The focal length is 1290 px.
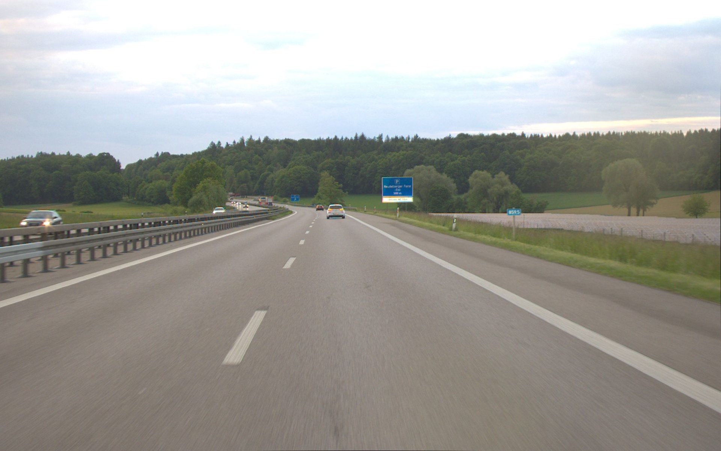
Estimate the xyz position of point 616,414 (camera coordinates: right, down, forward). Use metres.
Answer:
(1.93, 1.44, 9.65)

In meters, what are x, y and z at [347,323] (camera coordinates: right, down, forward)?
(-0.14, 1.34, 16.91)

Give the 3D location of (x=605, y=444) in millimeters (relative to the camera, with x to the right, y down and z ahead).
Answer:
(1609, 1443, 8357)

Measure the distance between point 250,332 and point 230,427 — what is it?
6689mm

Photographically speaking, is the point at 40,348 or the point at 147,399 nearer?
the point at 147,399

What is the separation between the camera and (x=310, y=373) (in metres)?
11.9

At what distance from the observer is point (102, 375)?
11.8 meters

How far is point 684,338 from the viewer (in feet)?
49.6

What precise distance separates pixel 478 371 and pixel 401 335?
3.33 m

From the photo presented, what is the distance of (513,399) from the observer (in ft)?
33.9

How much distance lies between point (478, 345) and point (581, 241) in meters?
28.1

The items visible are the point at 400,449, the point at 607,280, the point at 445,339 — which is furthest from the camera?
the point at 607,280

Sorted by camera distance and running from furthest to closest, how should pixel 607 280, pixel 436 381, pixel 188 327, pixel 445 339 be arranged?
pixel 607 280 > pixel 188 327 > pixel 445 339 > pixel 436 381

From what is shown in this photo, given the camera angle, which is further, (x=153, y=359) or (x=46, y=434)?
(x=153, y=359)

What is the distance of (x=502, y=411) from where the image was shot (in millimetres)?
9678

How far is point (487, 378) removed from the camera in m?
11.6

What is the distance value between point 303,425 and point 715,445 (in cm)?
281

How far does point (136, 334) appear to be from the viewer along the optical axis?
15.5 meters

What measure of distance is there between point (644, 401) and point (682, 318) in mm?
7828

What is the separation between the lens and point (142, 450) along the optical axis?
811 cm

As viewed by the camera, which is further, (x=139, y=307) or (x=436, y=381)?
(x=139, y=307)

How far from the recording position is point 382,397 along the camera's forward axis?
10.4m

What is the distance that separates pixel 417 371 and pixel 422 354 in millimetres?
1365
